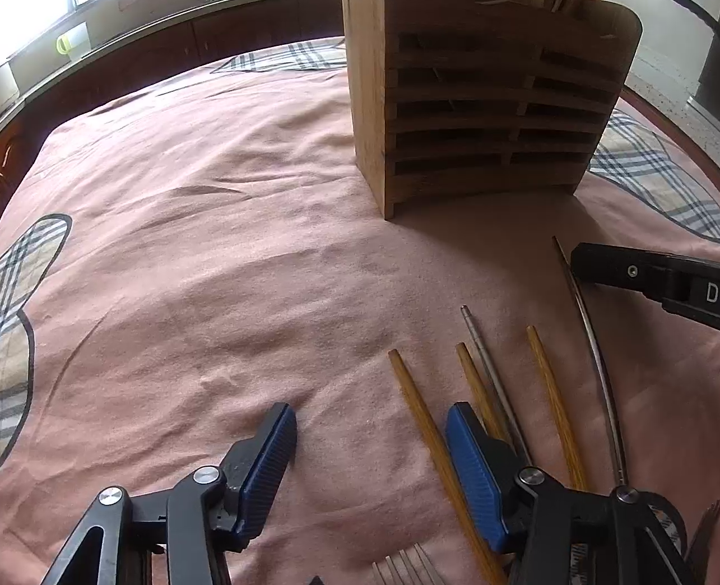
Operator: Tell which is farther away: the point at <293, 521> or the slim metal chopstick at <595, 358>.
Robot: slim metal chopstick at <595, 358>
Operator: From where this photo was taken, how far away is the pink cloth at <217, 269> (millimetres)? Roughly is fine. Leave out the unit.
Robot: 156
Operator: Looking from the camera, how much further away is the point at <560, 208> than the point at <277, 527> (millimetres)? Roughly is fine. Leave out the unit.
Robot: 90
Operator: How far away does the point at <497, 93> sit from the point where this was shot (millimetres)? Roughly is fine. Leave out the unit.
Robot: 128
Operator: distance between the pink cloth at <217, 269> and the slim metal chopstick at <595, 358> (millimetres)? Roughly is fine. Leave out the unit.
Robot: 180
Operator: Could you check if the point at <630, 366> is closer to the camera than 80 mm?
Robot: no
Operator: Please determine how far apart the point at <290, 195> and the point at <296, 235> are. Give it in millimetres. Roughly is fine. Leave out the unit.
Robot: 34
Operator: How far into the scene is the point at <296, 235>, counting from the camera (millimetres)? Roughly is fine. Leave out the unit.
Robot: 169
